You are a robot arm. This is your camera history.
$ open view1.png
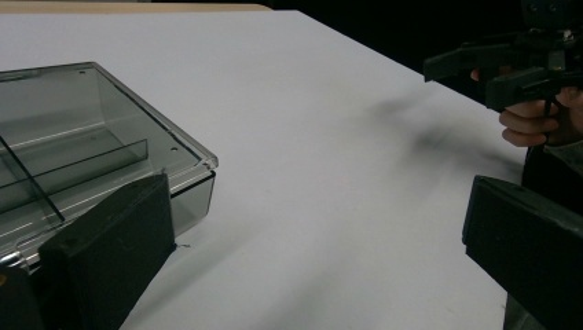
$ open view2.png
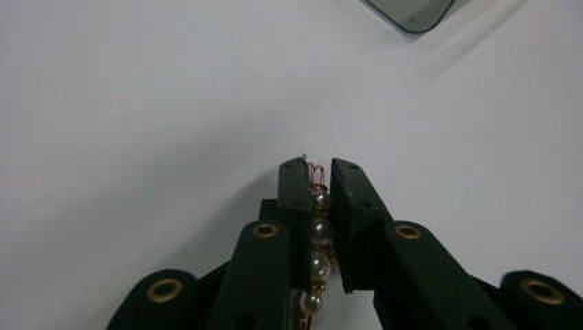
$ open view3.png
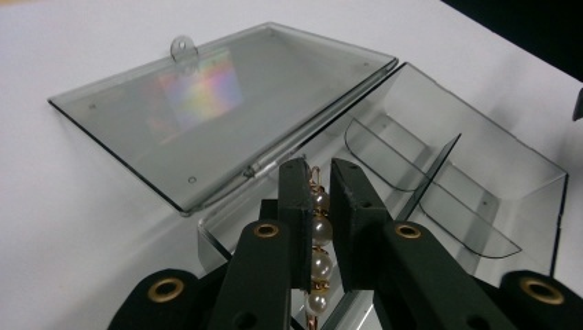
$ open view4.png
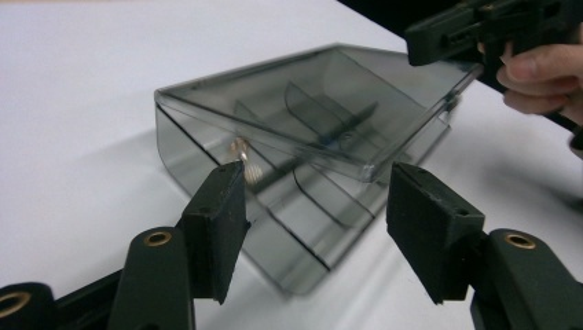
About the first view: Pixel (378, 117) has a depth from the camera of 36.8 centimeters.
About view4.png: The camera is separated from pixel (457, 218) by 6.8 centimeters.
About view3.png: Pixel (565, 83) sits 37.5 centimeters from the camera.
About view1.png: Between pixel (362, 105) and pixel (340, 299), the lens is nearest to pixel (340, 299).
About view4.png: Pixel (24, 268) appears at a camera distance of 13.1 centimeters.
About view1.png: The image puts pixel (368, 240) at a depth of 21.7 centimeters.
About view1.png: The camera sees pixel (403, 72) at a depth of 52.8 centimeters.
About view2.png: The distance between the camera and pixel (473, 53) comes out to 17.4 centimeters.
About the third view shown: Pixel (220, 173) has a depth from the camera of 17.2 centimeters.
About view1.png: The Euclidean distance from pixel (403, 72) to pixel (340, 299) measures 46.1 centimeters.
